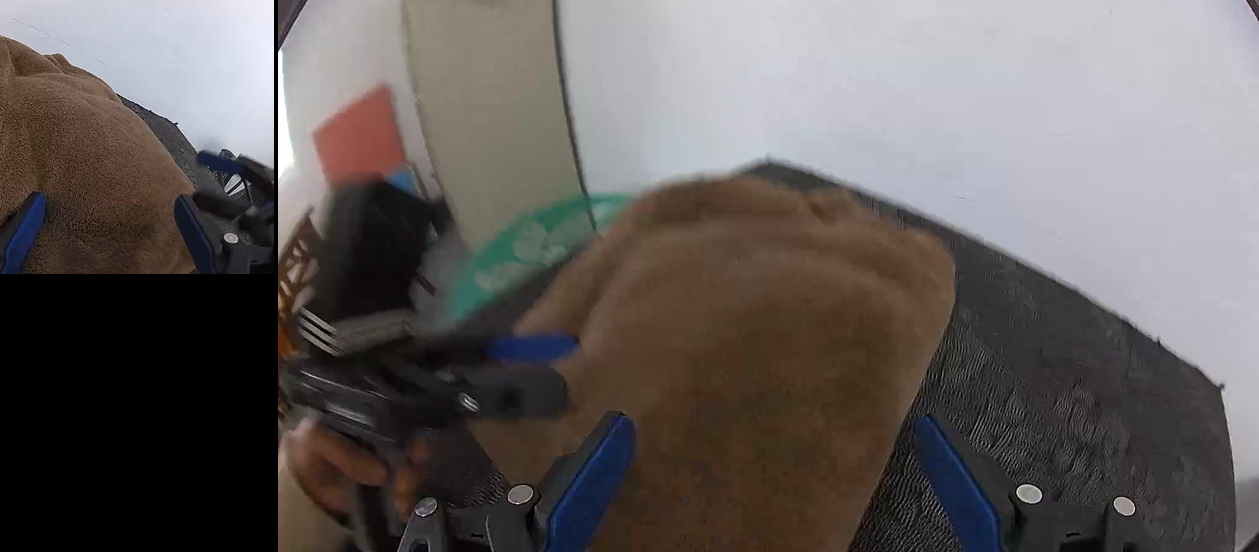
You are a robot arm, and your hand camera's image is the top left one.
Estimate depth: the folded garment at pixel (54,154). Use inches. 4.7 in
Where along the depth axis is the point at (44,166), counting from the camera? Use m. 0.114 m
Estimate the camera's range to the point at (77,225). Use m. 0.109 m
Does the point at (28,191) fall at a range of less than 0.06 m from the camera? no
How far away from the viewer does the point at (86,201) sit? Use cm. 11.7 cm
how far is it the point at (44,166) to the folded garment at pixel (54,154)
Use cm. 1.0 cm
